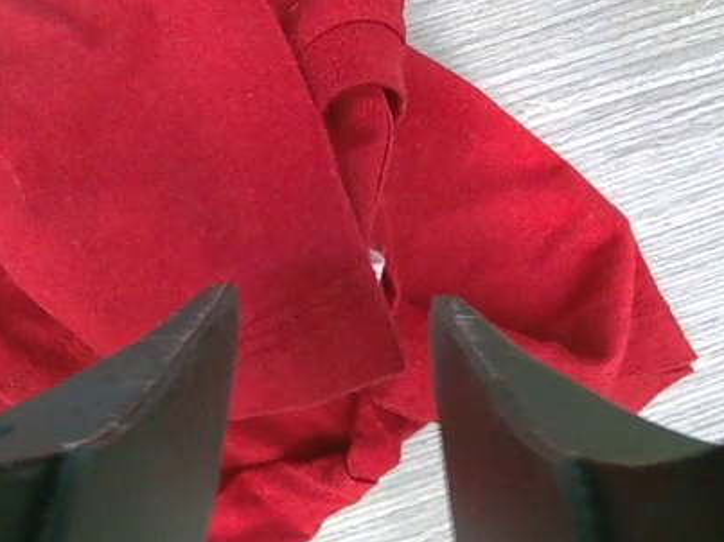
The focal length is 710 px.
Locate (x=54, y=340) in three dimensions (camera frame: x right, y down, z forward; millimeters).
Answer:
(-97, 22, 220)

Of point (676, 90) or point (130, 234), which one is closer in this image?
point (130, 234)

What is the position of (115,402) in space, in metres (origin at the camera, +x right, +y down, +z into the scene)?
(-0.030, 0.016, 0.086)

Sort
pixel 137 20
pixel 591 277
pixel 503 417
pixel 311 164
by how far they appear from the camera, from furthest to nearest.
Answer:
pixel 591 277
pixel 137 20
pixel 311 164
pixel 503 417

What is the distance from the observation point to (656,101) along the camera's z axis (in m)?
0.252

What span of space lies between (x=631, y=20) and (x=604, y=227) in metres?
0.076

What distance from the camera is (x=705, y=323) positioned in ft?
0.860

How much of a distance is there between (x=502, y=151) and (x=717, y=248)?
0.090 m

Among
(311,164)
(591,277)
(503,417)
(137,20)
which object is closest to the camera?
(503,417)

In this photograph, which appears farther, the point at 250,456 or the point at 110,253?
the point at 250,456

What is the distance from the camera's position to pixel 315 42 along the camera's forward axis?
180mm

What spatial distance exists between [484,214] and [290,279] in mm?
95

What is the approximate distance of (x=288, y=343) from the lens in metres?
0.174

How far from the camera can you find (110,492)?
72 mm

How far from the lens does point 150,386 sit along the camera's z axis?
3.60 inches

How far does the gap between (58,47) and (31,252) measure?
60mm

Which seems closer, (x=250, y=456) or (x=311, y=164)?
(x=311, y=164)

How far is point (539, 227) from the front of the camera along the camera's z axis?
243 millimetres

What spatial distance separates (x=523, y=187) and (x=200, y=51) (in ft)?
0.390

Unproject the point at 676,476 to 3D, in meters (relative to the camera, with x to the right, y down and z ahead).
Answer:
(0.019, 0.013, 0.045)

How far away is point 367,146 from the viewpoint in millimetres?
178

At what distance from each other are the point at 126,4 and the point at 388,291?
0.122 meters

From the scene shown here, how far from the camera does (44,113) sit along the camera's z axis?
19.0 cm
